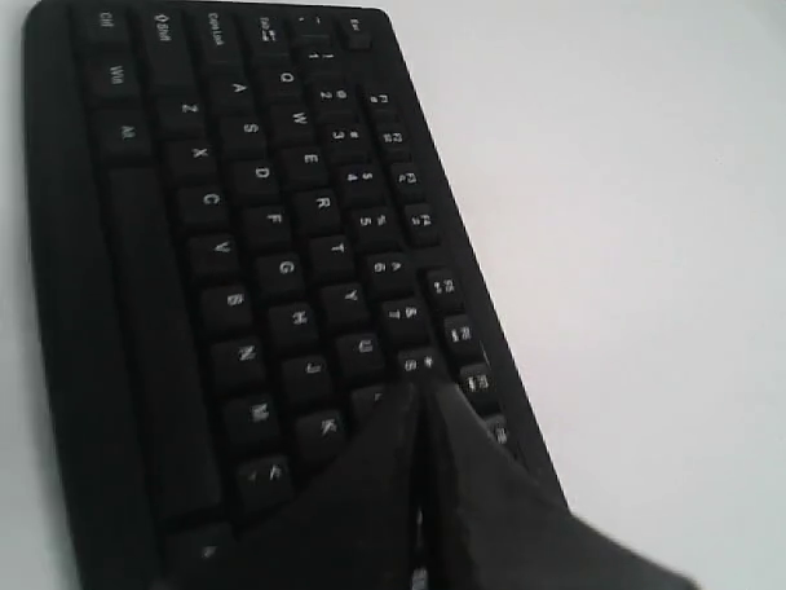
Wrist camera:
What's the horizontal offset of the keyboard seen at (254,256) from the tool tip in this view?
Probably 5 cm to the left.
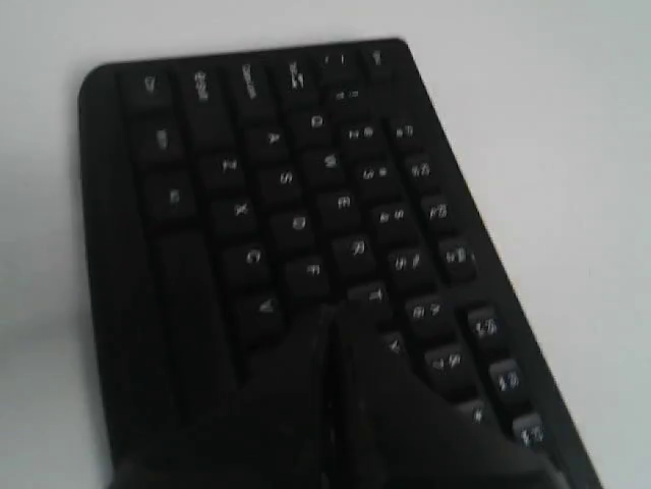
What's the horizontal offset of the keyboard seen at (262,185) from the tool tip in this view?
Probably 2 cm to the left.
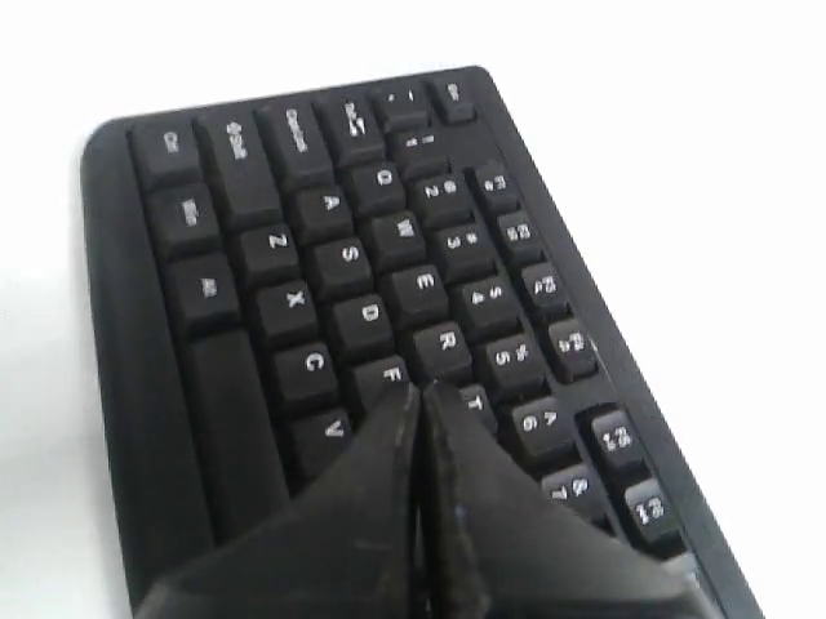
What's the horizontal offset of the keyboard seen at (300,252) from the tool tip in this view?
Probably 3 cm to the left.
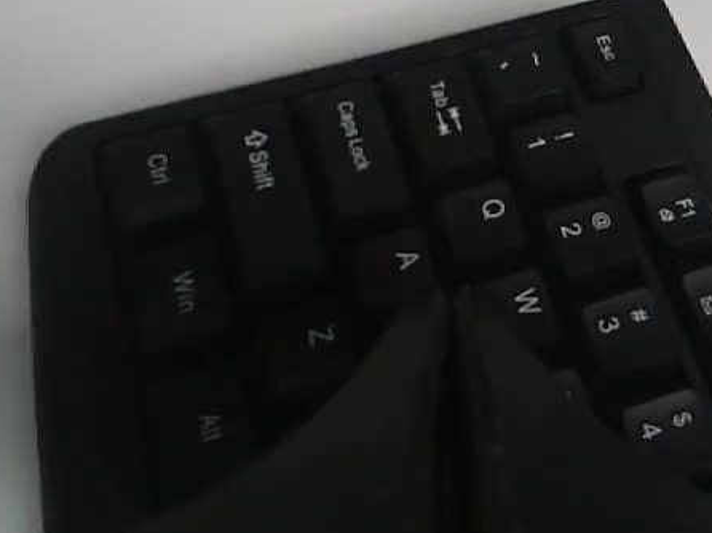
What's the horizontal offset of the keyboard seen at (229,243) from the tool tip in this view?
Probably 4 cm to the left.
